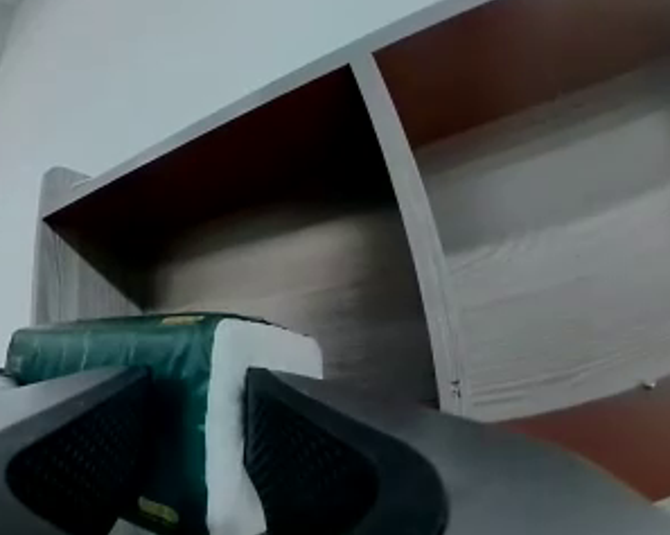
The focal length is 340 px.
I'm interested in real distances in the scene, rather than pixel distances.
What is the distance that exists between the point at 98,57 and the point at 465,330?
72.9cm

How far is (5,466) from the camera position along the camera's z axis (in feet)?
0.120

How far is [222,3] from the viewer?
14.42 inches

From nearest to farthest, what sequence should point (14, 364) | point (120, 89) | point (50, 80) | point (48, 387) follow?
point (48, 387), point (14, 364), point (120, 89), point (50, 80)

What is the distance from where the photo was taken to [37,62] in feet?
1.970

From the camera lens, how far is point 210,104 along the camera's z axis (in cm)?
35.3

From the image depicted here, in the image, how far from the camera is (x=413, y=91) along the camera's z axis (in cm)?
19.5

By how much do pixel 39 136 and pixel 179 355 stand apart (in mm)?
788

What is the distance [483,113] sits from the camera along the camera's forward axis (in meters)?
0.244

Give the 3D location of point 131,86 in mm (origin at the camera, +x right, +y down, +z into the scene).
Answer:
(-300, -282, 413)

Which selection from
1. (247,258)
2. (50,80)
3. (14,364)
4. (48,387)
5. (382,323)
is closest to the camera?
(48,387)

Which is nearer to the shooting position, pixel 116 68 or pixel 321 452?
pixel 321 452

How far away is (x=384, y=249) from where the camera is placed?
282mm

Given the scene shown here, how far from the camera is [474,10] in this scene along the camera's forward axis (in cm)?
13.9

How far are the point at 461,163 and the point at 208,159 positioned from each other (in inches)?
7.50

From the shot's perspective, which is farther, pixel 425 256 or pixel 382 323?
pixel 382 323

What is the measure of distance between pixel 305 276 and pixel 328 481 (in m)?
0.228

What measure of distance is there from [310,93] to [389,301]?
0.545ft

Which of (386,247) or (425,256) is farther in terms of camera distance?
(386,247)

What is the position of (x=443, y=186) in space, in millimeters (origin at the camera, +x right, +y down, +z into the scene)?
(85, -59, 269)

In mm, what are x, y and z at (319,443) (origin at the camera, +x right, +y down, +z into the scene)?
(-2, 41, 78)

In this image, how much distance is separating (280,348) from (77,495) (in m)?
0.076

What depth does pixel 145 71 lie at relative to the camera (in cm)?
40.7
